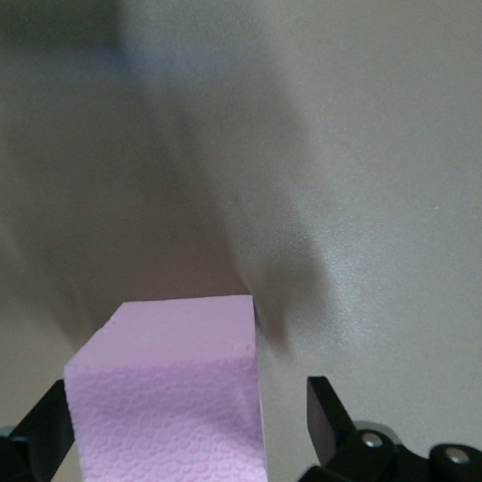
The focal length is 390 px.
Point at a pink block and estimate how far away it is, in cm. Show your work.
Location: (172, 392)
Edge pixels: (66, 400), (257, 388)
Apparent span = sqrt((257 - 66)**2 + (400 - 388)**2) = 191 px
Real span ~ 5.7 cm
Distance from the camera = focal length * real span / apparent span = 390 * 5.7 / 191 = 11.6 cm
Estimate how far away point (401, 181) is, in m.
0.163
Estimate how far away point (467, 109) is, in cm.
15.7
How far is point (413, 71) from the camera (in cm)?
15.5
